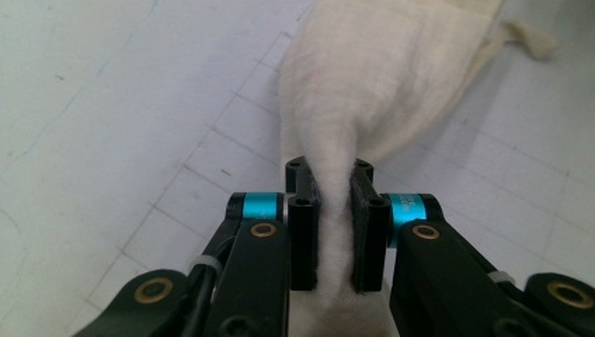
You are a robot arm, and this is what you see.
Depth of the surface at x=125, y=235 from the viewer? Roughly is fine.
About 116mm.
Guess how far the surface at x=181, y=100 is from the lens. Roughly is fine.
About 135mm.
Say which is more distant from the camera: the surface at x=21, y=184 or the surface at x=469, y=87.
The surface at x=469, y=87.
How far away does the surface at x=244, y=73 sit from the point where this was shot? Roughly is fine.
About 141mm.
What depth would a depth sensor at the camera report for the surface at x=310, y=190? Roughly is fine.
About 83mm.
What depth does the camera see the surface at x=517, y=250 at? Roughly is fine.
About 121mm.
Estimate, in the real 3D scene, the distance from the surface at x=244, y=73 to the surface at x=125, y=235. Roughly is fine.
About 85mm.
